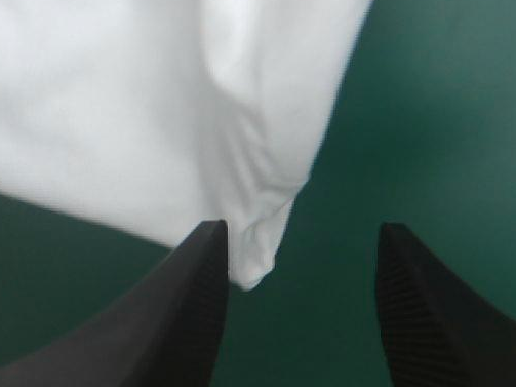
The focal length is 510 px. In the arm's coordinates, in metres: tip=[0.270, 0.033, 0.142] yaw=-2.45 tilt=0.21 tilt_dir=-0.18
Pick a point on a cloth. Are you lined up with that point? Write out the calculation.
Cloth: pixel (161, 45)
Spot straight below the gripper: (324, 175)
Offset right in the image ≈ -0.060 m
Offset up in the image ≈ 0.046 m
Image right, in the arm's axes = (cos(yaw), sin(yaw)) = (cos(-2.45), sin(-2.45)) = (-0.770, -0.638)
Image up, in the arm's axes = (-sin(yaw), cos(yaw)) = (0.638, -0.770)
Move = offset right × image right + offset up × image up = -0.060 × (-0.770, -0.638) + 0.046 × (0.638, -0.770) = (0.076, 0.003) m
Target = tip + move = (0.270, 0.033) + (0.076, 0.003) = (0.346, 0.036) m
Length of the move = √(0.076² + 0.003²) = 0.076 m
Lined up (within 0.02 m)? 0.076 ≥ 0.02, so no
